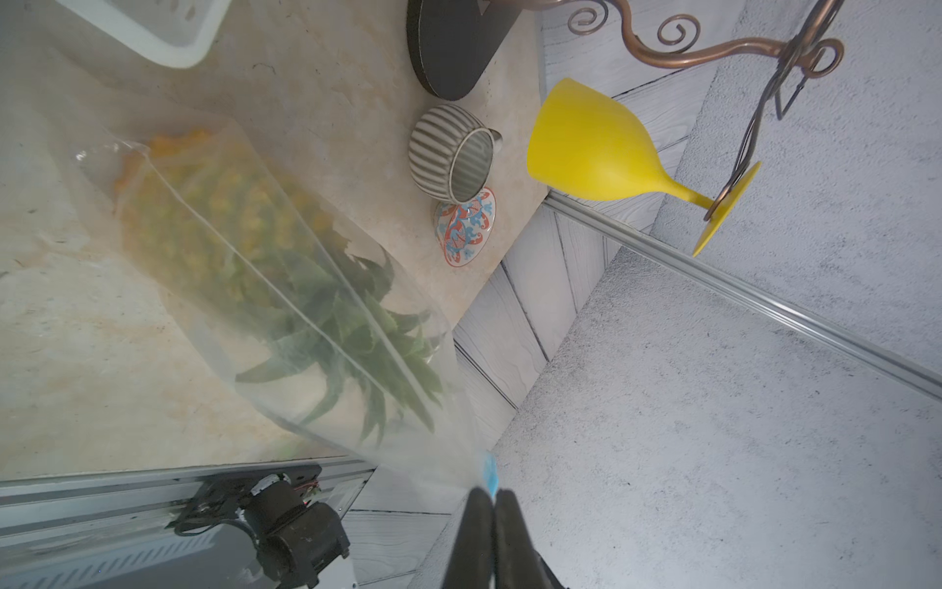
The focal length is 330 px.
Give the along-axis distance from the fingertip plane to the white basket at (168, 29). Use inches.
5.5
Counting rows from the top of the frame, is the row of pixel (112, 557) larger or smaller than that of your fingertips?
larger
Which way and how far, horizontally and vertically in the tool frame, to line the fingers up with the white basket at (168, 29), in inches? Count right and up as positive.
(-6.0, 5.1)
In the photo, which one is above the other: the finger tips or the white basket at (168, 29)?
the white basket at (168, 29)
